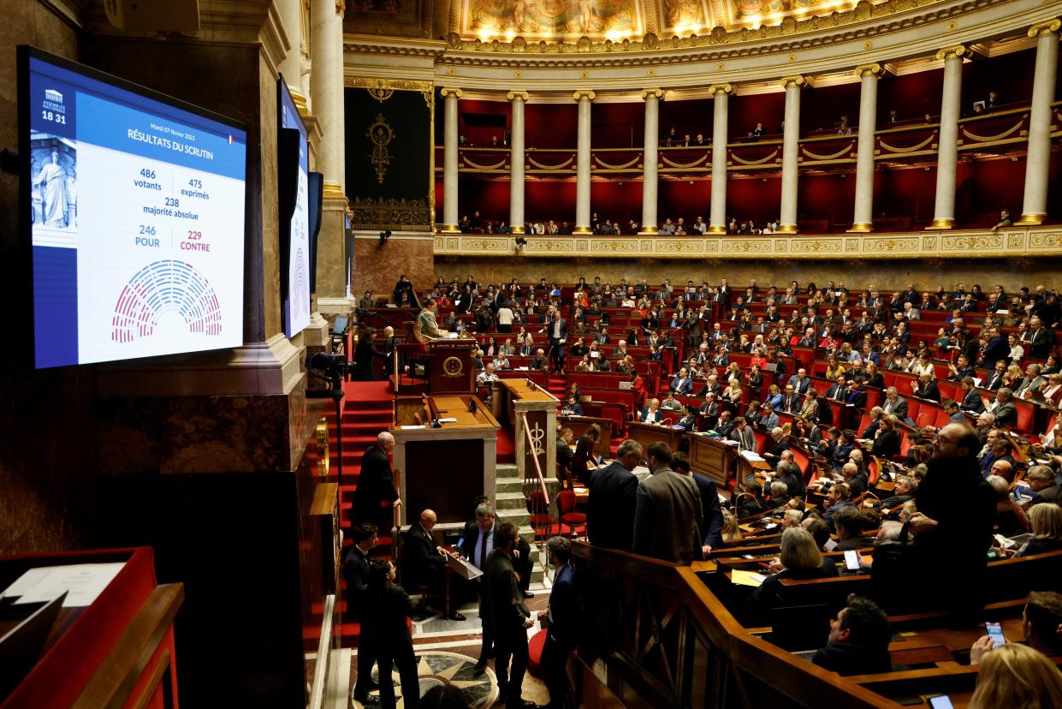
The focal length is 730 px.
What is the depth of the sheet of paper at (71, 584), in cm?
169.2
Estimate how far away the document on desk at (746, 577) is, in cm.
482.8
